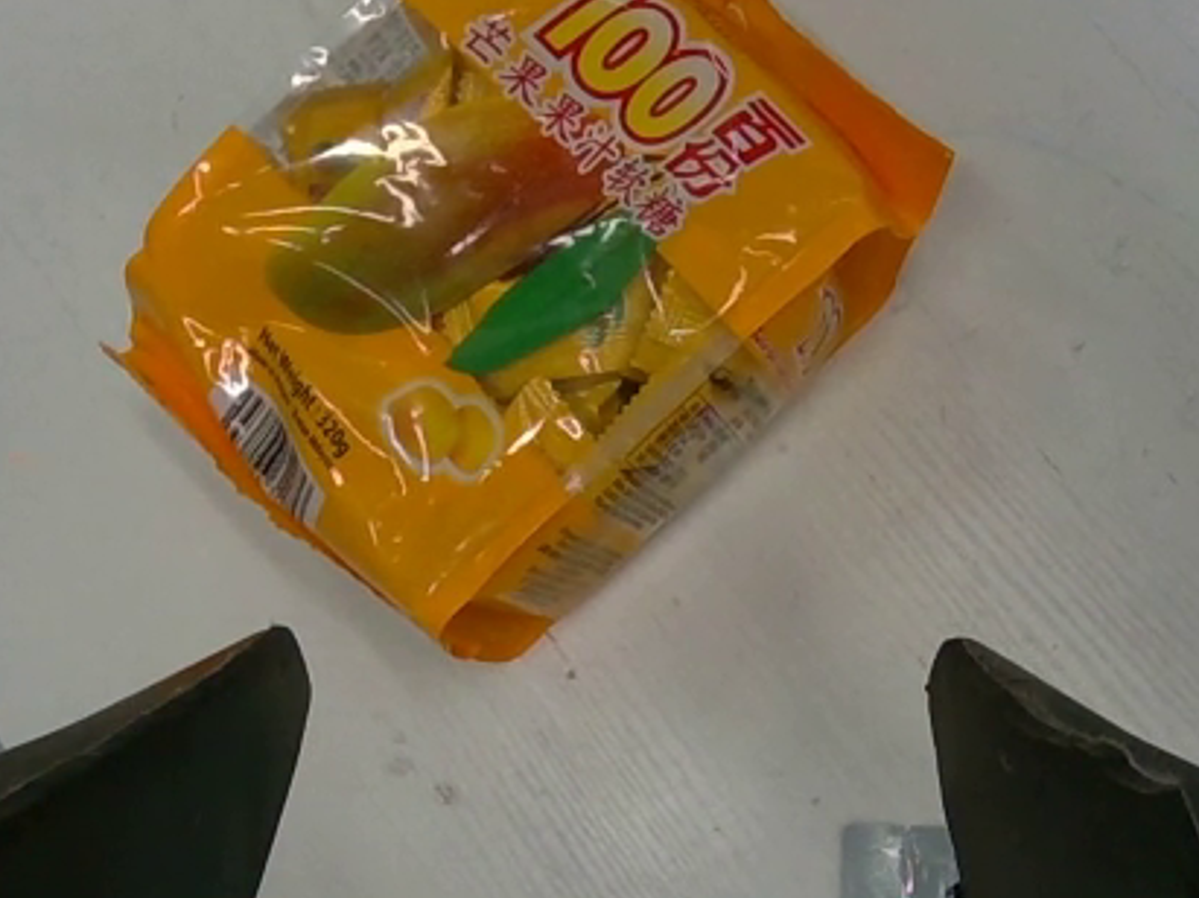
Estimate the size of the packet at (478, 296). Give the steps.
Real size ≈ 16.9 cm
Edges: (271, 512), (762, 1)
Apparent size = √((762 − 271)² + (512 − 1)²) = 709 px
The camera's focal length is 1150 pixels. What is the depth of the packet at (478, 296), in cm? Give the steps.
Depth = focal length × real size ÷ apparent size = 1150 × 16.9 ÷ 709 = 27.4 cm
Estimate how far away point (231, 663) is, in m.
0.128
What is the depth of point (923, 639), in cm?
29.5
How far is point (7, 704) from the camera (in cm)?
34.2
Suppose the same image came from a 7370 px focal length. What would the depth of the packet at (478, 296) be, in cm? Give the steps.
Depth = focal length × real size ÷ apparent size = 7370 × 16.9 ÷ 709 = 175.7 cm
